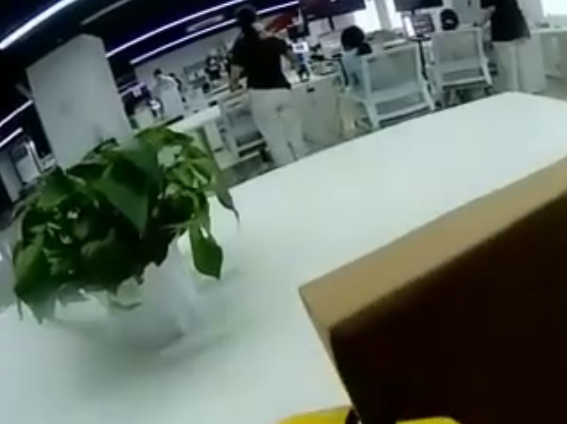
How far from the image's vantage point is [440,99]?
2.869 m

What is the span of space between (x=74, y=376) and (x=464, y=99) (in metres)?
3.348

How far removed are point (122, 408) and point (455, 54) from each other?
3.288 metres

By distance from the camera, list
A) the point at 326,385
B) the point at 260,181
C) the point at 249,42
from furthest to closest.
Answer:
the point at 249,42
the point at 260,181
the point at 326,385

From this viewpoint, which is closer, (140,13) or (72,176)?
(72,176)

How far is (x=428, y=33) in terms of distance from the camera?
311.8 cm

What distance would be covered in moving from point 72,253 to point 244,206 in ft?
1.718

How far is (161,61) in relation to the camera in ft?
19.336

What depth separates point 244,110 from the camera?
290.2 centimetres

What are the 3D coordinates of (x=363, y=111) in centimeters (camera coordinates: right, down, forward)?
(56.5, -73.6, 264.2)

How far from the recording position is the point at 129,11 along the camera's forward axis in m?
4.920

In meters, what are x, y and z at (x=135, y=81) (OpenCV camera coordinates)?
(-2.646, -2.205, 5.877)

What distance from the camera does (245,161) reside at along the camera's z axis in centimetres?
317.8

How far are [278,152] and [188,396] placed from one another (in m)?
2.576

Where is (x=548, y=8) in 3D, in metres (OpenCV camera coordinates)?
(3.300, -2.862, 3.563)

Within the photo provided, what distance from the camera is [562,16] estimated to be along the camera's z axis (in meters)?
3.395

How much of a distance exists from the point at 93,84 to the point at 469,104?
532.6 centimetres

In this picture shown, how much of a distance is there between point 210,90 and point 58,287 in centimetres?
530.6

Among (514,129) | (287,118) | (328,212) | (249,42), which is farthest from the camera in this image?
(287,118)

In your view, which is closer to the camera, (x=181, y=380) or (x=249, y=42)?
(x=181, y=380)

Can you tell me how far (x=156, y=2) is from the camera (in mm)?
4982

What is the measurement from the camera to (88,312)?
2.109 feet

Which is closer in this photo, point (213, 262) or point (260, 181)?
point (213, 262)
